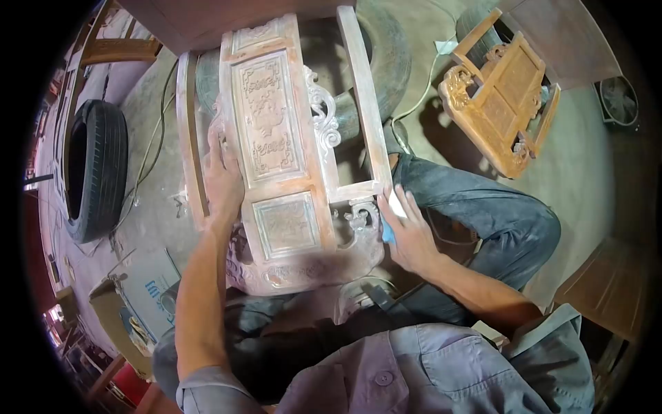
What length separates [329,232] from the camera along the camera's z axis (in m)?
0.394

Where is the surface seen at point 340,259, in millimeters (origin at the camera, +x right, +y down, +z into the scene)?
(-15, 91, 402)

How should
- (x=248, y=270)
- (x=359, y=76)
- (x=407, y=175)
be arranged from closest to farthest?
1. (x=359, y=76)
2. (x=248, y=270)
3. (x=407, y=175)

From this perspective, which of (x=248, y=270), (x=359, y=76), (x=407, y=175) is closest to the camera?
(x=359, y=76)

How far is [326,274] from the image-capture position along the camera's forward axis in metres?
0.406

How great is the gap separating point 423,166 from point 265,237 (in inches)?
14.79

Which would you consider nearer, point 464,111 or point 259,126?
point 259,126

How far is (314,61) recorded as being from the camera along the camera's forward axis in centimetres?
52.6

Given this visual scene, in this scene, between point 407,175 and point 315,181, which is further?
point 407,175

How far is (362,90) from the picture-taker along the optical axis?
0.352m

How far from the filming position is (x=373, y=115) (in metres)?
0.367

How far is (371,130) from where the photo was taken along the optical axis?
37.3cm

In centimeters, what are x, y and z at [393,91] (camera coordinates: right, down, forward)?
(9.7, -25.9, 39.7)

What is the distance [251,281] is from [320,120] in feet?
1.146

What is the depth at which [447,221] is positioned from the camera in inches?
24.41

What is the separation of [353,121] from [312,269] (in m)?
0.301

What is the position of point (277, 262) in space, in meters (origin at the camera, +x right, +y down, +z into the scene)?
(-0.139, 0.101, 0.397)

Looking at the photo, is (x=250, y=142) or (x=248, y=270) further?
(x=248, y=270)

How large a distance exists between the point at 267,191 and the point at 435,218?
50.1 cm

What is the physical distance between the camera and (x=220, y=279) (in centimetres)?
25.5

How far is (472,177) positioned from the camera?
40.7 cm

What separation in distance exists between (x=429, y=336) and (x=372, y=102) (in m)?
0.395

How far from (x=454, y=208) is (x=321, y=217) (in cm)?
28.2
